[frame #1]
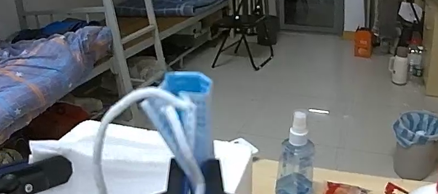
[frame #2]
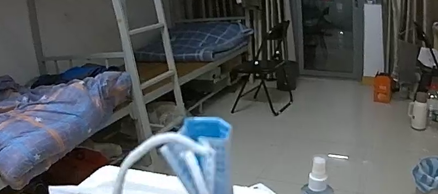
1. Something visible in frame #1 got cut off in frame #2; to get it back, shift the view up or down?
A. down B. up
A
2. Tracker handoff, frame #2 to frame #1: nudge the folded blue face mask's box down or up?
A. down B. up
B
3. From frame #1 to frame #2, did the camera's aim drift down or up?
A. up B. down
A
